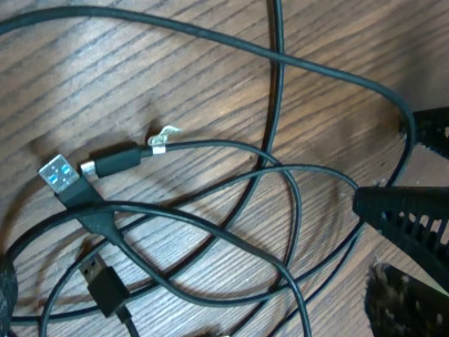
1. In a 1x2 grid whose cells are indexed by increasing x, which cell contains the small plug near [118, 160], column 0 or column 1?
column 0
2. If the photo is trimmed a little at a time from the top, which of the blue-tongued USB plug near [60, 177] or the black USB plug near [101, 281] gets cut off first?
the blue-tongued USB plug
